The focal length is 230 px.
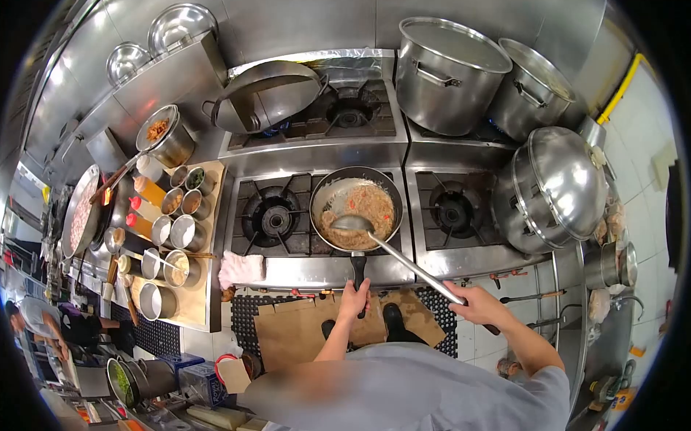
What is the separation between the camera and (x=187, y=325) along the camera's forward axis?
1.893ft

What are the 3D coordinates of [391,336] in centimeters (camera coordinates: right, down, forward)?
(26.9, 69.1, 114.2)

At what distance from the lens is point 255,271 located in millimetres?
690

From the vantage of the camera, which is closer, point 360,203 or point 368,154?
point 360,203

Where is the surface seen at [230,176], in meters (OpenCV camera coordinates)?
(-0.465, -0.159, 0.822)

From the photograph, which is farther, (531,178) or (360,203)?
(360,203)

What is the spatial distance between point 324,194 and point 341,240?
0.174 metres

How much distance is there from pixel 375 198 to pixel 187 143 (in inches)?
34.90

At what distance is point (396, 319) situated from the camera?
48.27 inches

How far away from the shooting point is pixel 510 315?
30.9cm

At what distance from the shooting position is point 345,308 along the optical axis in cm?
49.9

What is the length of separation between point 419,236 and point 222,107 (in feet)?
3.057

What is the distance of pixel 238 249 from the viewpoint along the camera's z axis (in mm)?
728

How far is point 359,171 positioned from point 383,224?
20.0cm

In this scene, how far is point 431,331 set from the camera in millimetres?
1217

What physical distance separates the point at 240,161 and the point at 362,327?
1056 mm

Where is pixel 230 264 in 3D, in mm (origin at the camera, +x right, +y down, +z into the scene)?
(-397, 171, 701)

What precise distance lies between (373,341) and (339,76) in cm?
135.1

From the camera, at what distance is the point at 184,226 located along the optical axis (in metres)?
0.649

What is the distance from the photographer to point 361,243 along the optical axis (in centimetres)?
68.7

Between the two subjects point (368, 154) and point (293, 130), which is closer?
point (293, 130)

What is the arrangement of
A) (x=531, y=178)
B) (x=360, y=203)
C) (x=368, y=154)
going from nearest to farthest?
(x=531, y=178)
(x=360, y=203)
(x=368, y=154)

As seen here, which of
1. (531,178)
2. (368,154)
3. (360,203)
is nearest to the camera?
(531,178)
